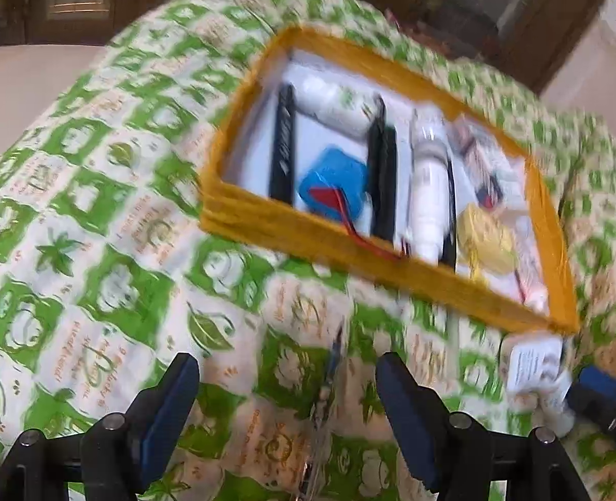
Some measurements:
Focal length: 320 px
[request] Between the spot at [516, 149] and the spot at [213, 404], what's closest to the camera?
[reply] the spot at [213, 404]
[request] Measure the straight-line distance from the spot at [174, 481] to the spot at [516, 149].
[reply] 43.8 cm
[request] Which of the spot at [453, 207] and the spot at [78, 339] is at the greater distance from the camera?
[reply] the spot at [453, 207]
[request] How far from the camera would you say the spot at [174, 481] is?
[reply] 9.8 cm
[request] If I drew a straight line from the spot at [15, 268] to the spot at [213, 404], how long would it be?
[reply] 12.4 cm
